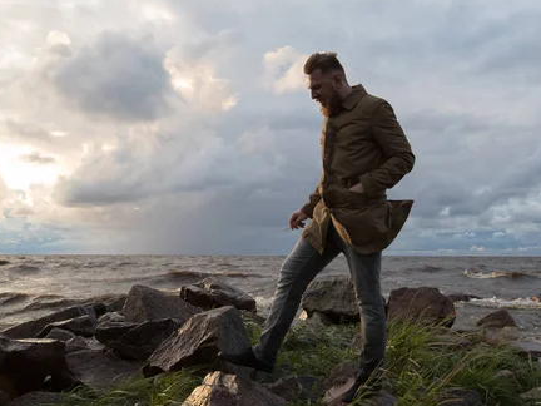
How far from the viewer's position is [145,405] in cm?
431

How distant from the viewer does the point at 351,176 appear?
13.4 ft

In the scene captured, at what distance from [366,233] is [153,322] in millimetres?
3003

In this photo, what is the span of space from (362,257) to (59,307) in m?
12.9

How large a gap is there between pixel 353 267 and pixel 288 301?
0.66m

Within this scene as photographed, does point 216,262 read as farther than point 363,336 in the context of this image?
Yes

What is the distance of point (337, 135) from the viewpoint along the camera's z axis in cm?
417

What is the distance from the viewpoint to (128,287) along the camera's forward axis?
21.5 metres

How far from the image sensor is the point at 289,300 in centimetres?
447

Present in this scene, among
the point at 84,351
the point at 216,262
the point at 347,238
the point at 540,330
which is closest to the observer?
the point at 347,238

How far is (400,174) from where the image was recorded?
3.91 metres

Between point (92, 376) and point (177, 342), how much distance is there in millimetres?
973

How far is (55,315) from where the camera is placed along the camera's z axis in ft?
29.8

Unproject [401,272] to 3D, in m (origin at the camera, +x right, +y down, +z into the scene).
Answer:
(7.83, 4.15, 33.51)

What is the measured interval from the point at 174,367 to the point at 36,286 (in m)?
19.5

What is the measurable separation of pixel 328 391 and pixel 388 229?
1.44m

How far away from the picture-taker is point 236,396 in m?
3.94

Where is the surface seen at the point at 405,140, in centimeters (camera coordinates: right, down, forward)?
(95, -44, 395)

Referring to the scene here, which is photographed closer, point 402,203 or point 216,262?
point 402,203

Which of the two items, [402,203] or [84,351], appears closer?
[402,203]

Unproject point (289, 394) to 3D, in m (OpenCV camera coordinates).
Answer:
(0.16, 1.52, 4.54)

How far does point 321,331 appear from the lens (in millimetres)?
7710

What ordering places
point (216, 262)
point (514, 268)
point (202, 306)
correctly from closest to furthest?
point (202, 306)
point (514, 268)
point (216, 262)
